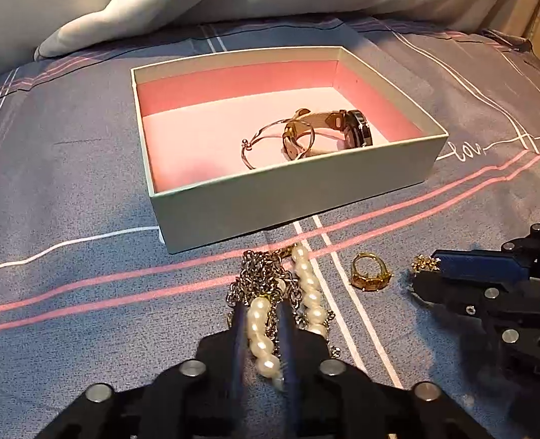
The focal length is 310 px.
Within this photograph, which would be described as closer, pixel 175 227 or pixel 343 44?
pixel 175 227

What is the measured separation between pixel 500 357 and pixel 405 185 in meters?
0.152

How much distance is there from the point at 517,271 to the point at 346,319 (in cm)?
9.5

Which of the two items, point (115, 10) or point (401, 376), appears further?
point (115, 10)

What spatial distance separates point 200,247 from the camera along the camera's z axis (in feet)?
0.564

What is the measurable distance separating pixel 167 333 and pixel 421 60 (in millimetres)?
449

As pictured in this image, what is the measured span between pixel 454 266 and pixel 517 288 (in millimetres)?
46

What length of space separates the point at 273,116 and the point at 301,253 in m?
0.136

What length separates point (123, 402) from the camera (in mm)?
65

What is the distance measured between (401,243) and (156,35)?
393mm

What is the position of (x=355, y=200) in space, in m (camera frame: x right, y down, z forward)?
(0.056, -0.013, 0.201)

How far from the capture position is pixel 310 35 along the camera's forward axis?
37.0 centimetres

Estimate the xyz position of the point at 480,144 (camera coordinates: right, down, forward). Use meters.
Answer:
(0.216, -0.079, 0.260)

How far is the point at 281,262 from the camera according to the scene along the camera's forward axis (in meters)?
0.170

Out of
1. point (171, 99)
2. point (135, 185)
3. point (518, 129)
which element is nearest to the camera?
point (135, 185)

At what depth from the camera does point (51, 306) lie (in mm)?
137

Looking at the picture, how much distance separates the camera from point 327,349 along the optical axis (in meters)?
0.090

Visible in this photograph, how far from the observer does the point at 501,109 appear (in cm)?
30.4

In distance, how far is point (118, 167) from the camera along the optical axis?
0.669ft

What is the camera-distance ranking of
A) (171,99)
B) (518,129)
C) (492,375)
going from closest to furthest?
1. (492,375)
2. (171,99)
3. (518,129)

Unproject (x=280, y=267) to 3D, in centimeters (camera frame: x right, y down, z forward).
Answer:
(0.6, 2.6, 16.6)

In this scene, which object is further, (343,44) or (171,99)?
(343,44)

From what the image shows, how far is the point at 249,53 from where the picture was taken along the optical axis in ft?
0.789
